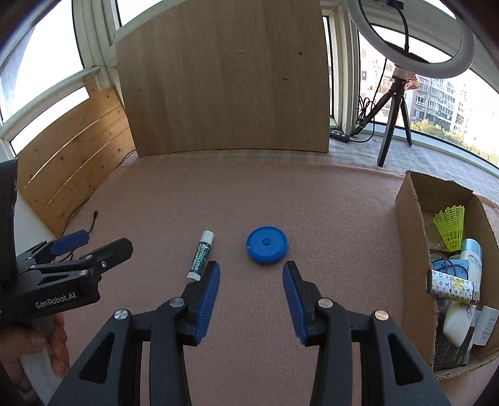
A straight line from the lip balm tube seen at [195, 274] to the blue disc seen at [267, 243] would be 93 millimeters long.
